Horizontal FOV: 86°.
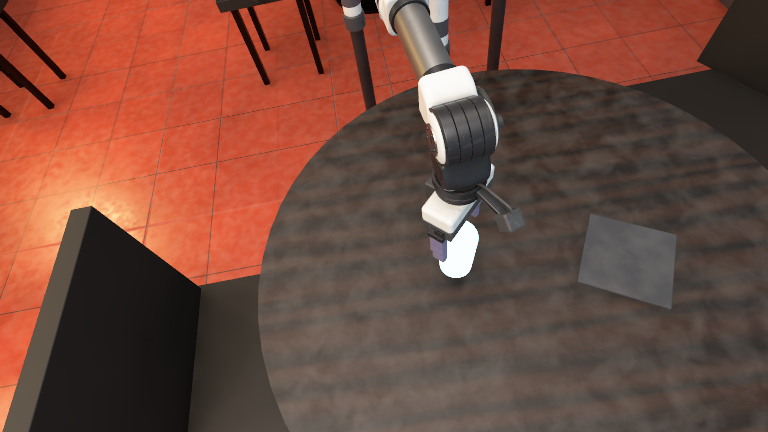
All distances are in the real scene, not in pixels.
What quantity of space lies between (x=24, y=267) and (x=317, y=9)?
204.6cm

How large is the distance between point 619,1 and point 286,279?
2458 millimetres

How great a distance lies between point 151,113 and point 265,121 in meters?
0.677

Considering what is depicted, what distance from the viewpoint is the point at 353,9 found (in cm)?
107.0

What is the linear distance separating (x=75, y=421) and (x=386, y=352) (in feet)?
1.570

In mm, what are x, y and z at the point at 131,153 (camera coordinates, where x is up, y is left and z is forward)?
(317, 1280, 2100)

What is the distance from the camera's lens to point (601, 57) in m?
2.051

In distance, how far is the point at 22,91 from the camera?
8.183 feet

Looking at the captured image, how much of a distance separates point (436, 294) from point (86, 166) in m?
2.141

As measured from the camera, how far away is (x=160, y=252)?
5.781 feet

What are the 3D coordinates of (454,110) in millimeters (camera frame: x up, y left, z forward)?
(109, -73, 428)

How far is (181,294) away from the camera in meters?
0.980

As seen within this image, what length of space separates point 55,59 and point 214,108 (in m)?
1.331

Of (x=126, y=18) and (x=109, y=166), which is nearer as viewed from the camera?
(x=109, y=166)

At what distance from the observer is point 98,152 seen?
2.133m

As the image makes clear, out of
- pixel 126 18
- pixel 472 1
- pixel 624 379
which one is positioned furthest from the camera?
pixel 126 18

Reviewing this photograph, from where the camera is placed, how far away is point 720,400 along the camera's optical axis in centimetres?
57.9

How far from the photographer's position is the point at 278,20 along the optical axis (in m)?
2.558

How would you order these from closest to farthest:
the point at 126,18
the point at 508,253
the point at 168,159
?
the point at 508,253 → the point at 168,159 → the point at 126,18

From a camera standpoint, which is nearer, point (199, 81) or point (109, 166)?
point (109, 166)

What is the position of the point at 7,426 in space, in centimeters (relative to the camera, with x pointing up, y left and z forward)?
(-28.2, 50.5, 55.5)

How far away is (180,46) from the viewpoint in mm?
2540

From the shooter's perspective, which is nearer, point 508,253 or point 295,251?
point 508,253
